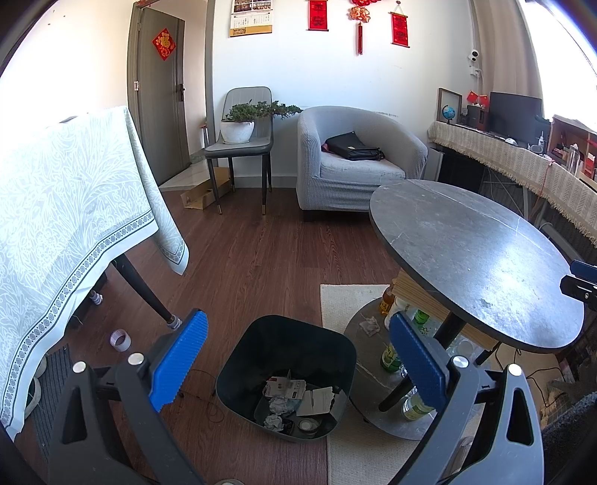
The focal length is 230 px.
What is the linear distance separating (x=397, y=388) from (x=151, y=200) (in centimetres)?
63.6

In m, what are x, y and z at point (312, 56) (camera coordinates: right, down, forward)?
(0.118, -1.362, 1.215)

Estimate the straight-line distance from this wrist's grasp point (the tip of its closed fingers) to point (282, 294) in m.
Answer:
0.770

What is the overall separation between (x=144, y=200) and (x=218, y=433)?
2.009 ft

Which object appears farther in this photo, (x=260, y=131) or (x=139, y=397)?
(x=260, y=131)

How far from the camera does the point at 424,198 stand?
1.275 ft

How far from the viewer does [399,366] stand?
458 millimetres

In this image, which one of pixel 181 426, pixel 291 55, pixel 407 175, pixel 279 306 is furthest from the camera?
pixel 291 55

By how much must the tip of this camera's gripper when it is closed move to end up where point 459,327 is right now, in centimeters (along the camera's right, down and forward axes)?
(19.9, 6.3, 8.5)

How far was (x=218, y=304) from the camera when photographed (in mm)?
832

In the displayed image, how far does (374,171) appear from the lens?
43.41 inches

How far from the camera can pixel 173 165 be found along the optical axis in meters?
2.215

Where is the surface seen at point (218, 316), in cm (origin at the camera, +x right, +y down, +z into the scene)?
(-28.7, 25.7, 78.5)

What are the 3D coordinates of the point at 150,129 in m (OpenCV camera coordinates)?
(-1.444, -1.169, 1.712)

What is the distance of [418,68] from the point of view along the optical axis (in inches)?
46.04

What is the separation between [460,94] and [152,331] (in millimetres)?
2533

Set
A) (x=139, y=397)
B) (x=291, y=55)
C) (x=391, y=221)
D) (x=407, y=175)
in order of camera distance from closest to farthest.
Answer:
(x=139, y=397), (x=391, y=221), (x=407, y=175), (x=291, y=55)

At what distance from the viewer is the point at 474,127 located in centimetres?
122.2

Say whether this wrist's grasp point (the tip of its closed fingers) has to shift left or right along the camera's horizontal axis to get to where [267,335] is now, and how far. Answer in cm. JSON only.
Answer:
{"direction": "left", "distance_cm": 6.3}

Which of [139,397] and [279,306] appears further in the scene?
[279,306]

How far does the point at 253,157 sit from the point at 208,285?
3.783 feet

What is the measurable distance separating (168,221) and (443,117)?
6.437ft

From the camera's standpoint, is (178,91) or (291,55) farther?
(178,91)

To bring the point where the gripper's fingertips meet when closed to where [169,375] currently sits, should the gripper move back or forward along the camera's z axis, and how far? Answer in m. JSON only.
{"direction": "back", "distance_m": 0.062}

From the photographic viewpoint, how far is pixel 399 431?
0.351 meters

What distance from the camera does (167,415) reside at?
1.496ft

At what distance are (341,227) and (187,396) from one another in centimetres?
113.0
